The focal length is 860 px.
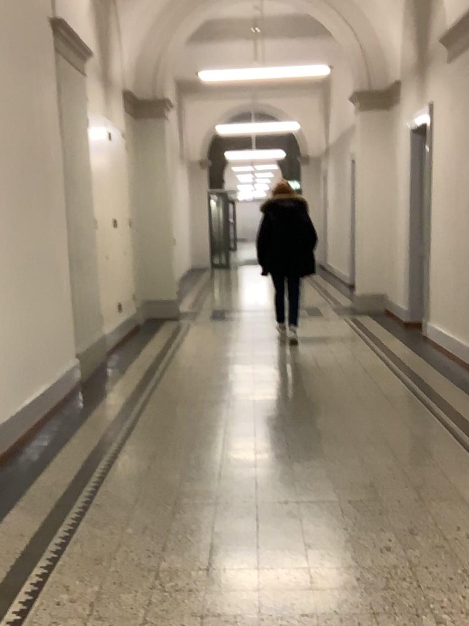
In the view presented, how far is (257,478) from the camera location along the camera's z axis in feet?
14.6

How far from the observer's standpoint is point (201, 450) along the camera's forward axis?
16.2 feet

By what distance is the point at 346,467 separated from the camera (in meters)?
4.60

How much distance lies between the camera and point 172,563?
3.44 metres

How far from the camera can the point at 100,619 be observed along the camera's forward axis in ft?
9.68

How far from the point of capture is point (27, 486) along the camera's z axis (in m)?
4.40

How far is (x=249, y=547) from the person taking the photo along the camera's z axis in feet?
11.8

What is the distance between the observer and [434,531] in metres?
3.72
